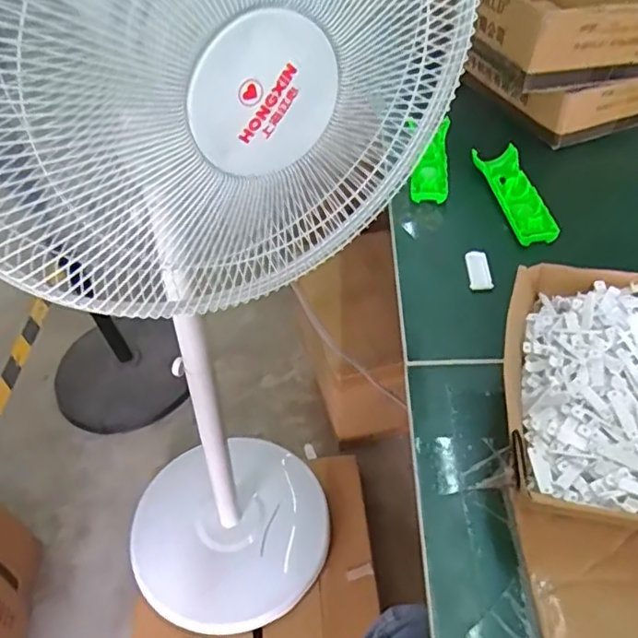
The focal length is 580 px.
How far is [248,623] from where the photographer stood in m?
0.976

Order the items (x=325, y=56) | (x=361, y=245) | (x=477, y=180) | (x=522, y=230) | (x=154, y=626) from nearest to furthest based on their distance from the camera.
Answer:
(x=325, y=56), (x=522, y=230), (x=477, y=180), (x=154, y=626), (x=361, y=245)

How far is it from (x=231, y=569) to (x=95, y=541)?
316mm

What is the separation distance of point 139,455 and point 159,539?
0.924 feet

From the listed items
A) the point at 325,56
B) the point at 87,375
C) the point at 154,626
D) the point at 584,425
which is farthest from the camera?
the point at 87,375

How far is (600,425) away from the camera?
1.401 feet

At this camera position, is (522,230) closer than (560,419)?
No

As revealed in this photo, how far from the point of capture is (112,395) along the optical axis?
4.533 feet

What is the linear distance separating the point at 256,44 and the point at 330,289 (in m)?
0.902

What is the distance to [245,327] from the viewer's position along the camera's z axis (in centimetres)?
159.0

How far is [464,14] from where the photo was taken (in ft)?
1.330

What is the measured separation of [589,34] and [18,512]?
1.309 meters

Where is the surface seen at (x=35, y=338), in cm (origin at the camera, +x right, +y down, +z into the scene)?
(-73.6, 5.1, 149.6)

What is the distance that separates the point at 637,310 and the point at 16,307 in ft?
5.740

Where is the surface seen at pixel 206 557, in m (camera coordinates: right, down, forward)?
(-0.203, 0.431, 1.043)

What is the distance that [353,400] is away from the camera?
1.137m

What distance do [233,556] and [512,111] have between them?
0.856 m

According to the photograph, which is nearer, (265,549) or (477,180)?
(477,180)

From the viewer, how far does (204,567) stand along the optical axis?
1.032m

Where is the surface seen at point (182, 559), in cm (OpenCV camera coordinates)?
(-24.7, 43.4, 104.2)

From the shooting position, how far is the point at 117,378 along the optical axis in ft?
4.725

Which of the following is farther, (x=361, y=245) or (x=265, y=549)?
(x=361, y=245)

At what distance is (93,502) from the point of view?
1.270 metres
